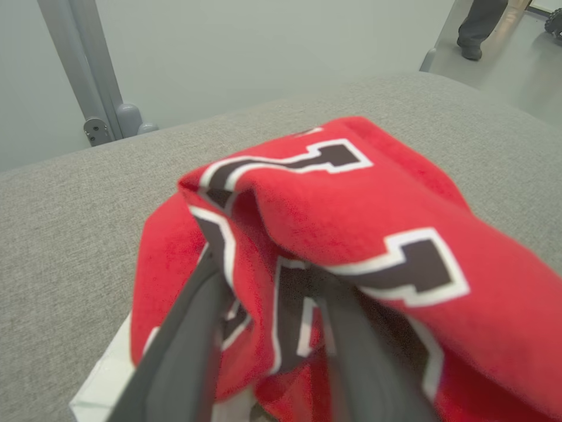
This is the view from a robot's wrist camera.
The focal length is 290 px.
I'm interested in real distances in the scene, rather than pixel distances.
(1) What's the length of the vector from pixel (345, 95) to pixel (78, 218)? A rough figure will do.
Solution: 23 cm
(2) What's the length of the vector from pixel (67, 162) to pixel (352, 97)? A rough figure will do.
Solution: 23 cm
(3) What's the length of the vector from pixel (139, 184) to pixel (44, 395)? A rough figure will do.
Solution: 10 cm
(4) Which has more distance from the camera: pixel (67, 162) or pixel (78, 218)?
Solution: Pixel (67, 162)
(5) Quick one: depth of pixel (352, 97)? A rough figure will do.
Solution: 26 cm
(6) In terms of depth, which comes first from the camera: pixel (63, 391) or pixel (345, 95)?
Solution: Pixel (63, 391)
